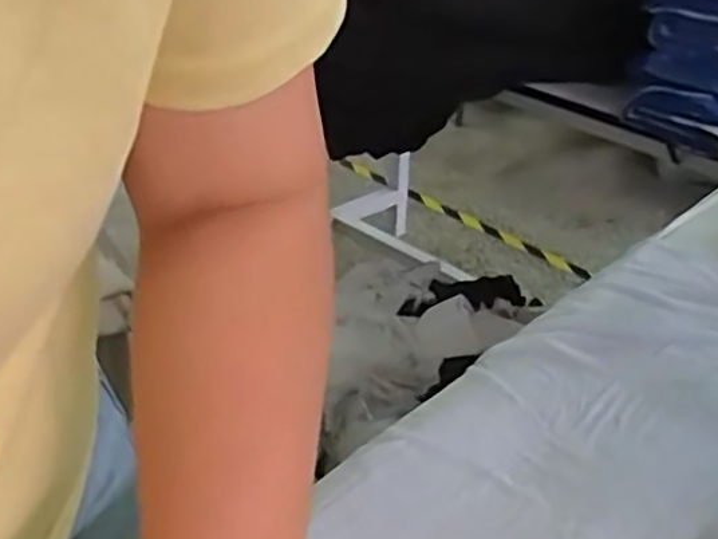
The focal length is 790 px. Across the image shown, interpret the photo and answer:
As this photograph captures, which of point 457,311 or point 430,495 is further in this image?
point 457,311

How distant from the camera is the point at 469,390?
49.8 centimetres

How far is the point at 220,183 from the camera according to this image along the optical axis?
299mm

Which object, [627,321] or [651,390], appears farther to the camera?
[627,321]

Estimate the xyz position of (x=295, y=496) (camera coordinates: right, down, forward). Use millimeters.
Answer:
(-23, 84, 288)

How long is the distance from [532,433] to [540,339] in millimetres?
92

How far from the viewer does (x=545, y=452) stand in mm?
448

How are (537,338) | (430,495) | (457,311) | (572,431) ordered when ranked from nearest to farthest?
(430,495) → (572,431) → (537,338) → (457,311)

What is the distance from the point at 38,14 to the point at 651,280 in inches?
20.24

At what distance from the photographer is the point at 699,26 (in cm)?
106.6

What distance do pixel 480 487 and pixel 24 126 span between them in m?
0.31

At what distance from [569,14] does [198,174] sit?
34.07 inches

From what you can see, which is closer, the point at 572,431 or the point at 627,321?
the point at 572,431

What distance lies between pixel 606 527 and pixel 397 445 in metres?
0.13

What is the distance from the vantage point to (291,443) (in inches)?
11.49

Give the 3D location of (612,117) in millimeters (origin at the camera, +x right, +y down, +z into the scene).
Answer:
(362, -214, 1113)

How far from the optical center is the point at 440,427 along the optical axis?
467 millimetres

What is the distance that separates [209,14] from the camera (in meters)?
0.25

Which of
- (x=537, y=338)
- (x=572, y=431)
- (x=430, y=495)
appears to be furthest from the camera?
(x=537, y=338)

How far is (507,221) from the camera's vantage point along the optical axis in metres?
2.59

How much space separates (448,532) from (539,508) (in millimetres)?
53

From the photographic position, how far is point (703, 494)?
1.366 ft

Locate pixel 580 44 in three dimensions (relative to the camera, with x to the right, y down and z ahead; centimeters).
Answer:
(29.5, -29.5, 104.8)
